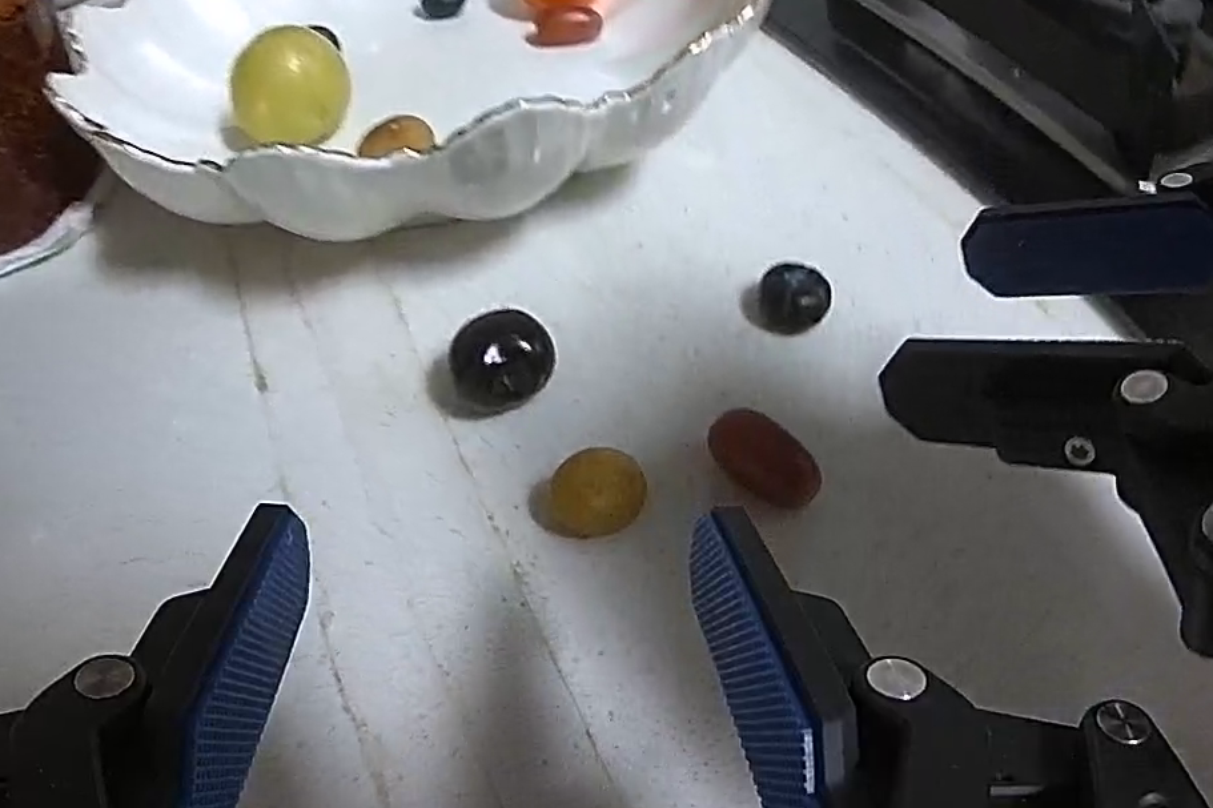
Measure the width of the small amber fruit at (x=599, y=490) from the image. Give it in millimeters.

23 mm

What depth would a depth sensor at the camera report for the small amber fruit at (x=599, y=490)? Give it in millimeters.

185 mm

What depth does the camera see the white scalloped bowl at (x=518, y=112) at? Give it in millimeters.

196 mm

